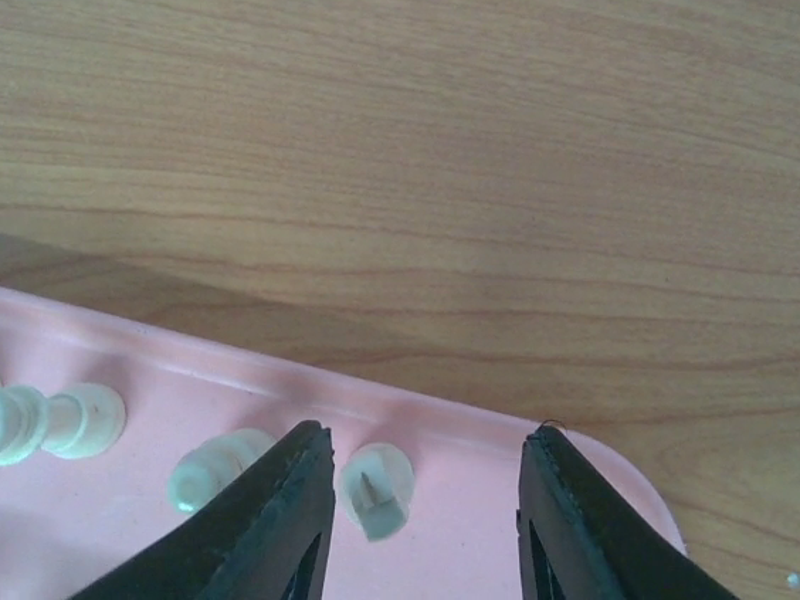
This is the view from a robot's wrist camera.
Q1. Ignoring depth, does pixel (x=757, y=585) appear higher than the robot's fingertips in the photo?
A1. No.

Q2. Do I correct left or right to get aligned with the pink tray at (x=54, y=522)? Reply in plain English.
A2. Left for the pink tray.

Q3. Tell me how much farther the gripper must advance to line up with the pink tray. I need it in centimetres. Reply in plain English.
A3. About 2.0 centimeters along the axis.

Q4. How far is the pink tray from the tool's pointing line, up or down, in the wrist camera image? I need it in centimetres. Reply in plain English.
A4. Roughly 4.4 centimeters down.

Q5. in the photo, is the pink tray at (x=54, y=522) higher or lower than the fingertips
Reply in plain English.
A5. In the photo, the pink tray at (x=54, y=522) appears lower than the fingertips.

